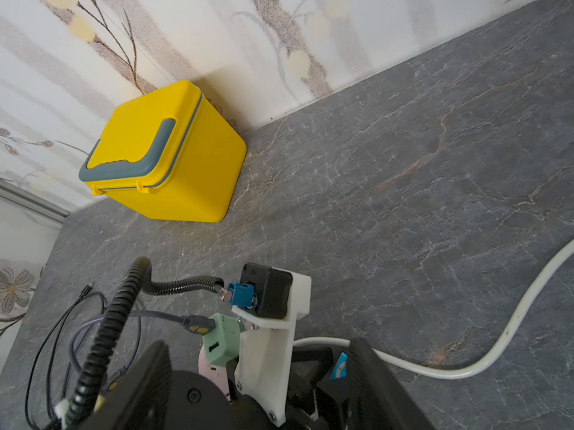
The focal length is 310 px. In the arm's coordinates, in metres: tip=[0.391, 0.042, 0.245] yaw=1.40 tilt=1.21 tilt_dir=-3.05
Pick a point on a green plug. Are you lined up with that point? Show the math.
Green plug: pixel (221, 339)
Where the gripper would land if it went straight down: (418, 413)
Offset right in the picture ≈ -0.148 m
Offset up in the picture ≈ 0.056 m
Picture right, in the arm's axes = (cos(yaw), sin(yaw)) = (cos(1.40), sin(1.40)) = (0.170, 0.985)
Picture up, in the arm's axes = (-sin(yaw), cos(yaw)) = (-0.985, 0.170)
Move = offset right × picture right + offset up × picture up = -0.148 × (0.170, 0.985) + 0.056 × (-0.985, 0.170) = (-0.080, -0.136) m
New position = tip + move = (0.391, 0.042) + (-0.080, -0.136) = (0.311, -0.094) m
Length of the move = √((-0.080)² + (-0.136)²) = 0.158 m
Lined up (within 0.02 m)? 0.158 ≥ 0.02, so no
